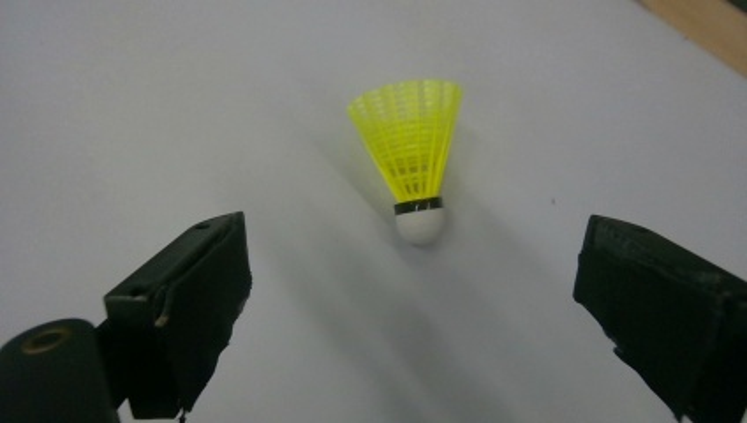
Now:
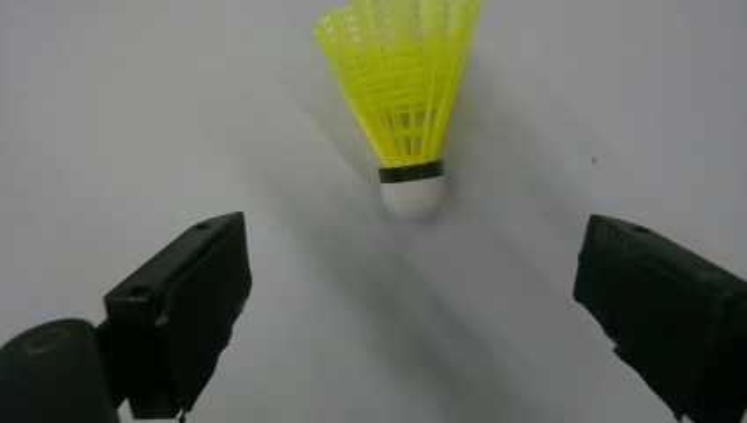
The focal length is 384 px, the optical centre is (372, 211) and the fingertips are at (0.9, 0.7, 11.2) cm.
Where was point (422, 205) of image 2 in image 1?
[429, 230]
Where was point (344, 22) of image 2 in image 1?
[373, 100]
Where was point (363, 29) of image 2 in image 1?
[386, 104]
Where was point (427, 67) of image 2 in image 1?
[430, 130]
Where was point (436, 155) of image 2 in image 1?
[437, 193]
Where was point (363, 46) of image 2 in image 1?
[385, 116]
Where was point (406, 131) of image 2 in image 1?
[415, 174]
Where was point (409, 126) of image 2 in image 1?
[417, 170]
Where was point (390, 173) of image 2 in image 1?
[403, 206]
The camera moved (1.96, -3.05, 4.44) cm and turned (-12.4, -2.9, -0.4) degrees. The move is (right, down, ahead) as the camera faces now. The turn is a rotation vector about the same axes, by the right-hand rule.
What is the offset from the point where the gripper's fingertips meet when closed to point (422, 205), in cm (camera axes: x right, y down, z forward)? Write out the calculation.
Same point in image 1: (429, 230)
Lens distortion: small
Corrected for the turn = (429, 230) rotated by (12.4, 2.9, 0.4) degrees = (450, 147)
Shift in y = 147 - 205 = -58 px
Pixels from centre = 147 - 211 = -64 px
Depth = (focal length * move down - pixels from centre * move ahead) / shift = (384 * (-3.05) - (-64) * 4.44) / (-58) = (-1171.2 - (-284.16)) / (-58) = -887.04 / (-58) = 15.3 cm
Right of the camera = (x - centre x) * depth / focal length = (422 - 372) * 15.3 / 384 = 2.0 cm
Down from the camera = (y - centre y) * depth / focal length = (205 - 211) * 15.3 / 384 = -0.2 cm
From the fingertips = (right, down, depth) - fingertips = (2.0, -0.2, 15.3) - (0.9, 0.7, 11.2) = (1.1, -0.9, 4.1) cm
Would closing now pinch that exact spot? no
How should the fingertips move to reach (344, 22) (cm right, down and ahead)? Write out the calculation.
Same point in image 1: (373, 100)
Lens distortion: small
Corrected for the turn = (373, 100) rotated by (12.4, 2.9, 0.4) degrees = (395, 2)
Shift in x = 395 - 344 = 51 px
Pixels from centre = 395 - 372 = 23 px
Depth = (focal length * move right - pixels from centre * move ahead) / shift = (384 * 1.96 - 23 * 4.44) / 51 = (752.64 - 102.12) / 51 = 650.52 / 51 = 12.8 cm
Right of the camera = (x - centre x) * depth / focal length = (344 - 372) * 12.8 / 384 = -0.9 cm
Down from the camera = (y - centre y) * depth / focal length = (22 - 211) * 12.8 / 384 = -6.3 cm
From the fingertips = (right, down, depth) - fingertips = (-0.9, -6.3, 12.8) - (0.9, 0.7, 11.2) = (-1.8, -7.0, 1.6) cm
Would closing now pinch that exact spot? no
